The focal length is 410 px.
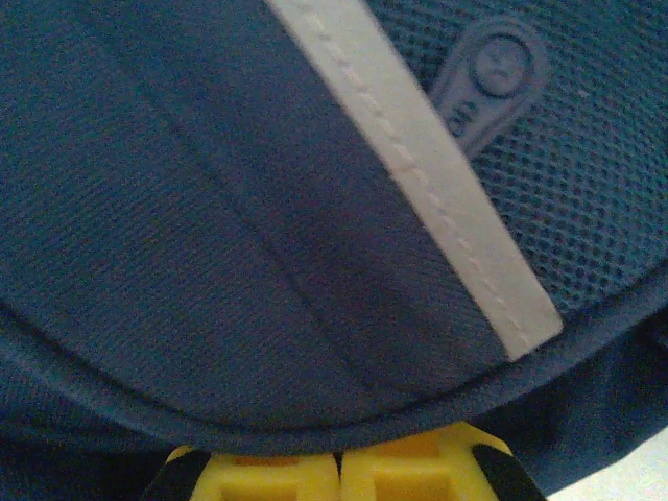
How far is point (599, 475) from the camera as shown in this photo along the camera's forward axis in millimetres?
138

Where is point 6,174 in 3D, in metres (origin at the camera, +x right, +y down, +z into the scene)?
(-0.039, -0.009, 0.048)

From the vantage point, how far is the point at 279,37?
0.159ft

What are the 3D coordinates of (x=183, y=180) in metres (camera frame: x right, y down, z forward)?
(-0.019, -0.009, 0.051)

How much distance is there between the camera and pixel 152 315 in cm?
5.4

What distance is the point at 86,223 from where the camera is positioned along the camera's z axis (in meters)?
0.050

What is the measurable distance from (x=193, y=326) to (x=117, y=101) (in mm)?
29

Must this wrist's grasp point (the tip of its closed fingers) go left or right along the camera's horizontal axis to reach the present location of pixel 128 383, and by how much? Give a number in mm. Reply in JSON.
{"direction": "left", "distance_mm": 30}

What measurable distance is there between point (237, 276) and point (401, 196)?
24 mm

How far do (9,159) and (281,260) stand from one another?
34 mm

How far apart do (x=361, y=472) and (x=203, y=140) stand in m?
0.049

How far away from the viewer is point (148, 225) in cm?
5.2

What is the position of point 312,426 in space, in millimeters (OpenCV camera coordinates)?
(-3, 26, 59)

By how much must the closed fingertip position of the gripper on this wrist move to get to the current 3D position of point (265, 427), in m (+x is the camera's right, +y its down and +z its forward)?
(-0.012, -0.009, -0.034)

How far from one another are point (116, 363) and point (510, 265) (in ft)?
0.185

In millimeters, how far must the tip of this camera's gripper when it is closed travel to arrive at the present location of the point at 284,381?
40

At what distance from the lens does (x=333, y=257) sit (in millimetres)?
54

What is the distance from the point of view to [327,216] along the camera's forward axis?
53mm

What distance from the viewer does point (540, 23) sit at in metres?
0.051

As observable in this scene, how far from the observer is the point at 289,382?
0.192 feet
